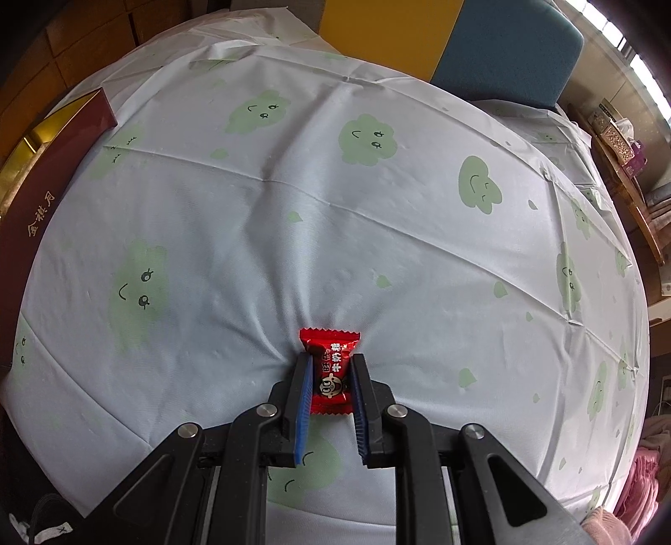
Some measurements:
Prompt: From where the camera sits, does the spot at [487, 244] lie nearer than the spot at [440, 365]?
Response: no

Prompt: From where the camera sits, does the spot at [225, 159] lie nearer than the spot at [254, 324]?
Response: no

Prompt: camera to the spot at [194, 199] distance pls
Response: 0.138 meters

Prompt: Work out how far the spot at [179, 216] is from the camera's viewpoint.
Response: 0.133 meters

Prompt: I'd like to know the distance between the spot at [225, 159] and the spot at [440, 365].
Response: 0.186 meters

